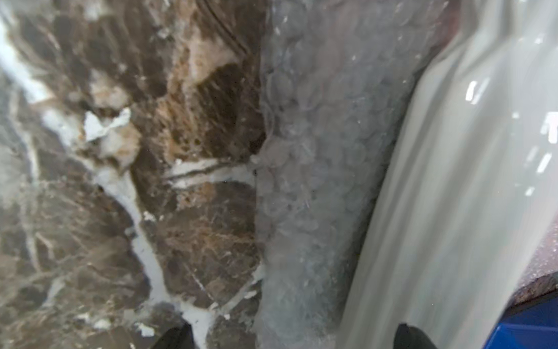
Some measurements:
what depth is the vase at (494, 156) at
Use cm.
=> 10.6 cm
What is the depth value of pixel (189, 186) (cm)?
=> 11.5 cm
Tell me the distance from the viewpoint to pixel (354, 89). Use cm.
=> 12.4 cm
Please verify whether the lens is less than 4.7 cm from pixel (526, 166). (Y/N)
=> N
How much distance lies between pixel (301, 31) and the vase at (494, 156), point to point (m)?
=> 0.072 m
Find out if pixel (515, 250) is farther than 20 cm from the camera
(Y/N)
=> N
